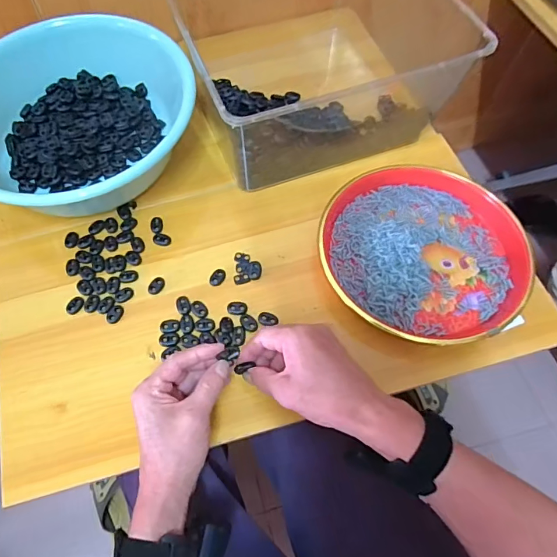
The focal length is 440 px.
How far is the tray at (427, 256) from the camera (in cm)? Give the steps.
Edges: (319, 255), (532, 256)
True size ≈ 24.4 cm
Size in pixels = √((532 - 319)² + (256 - 255)²) = 213 px
Depth = focal length × true size / size in pixels = 440 × 24.4 / 213 = 50.4 cm
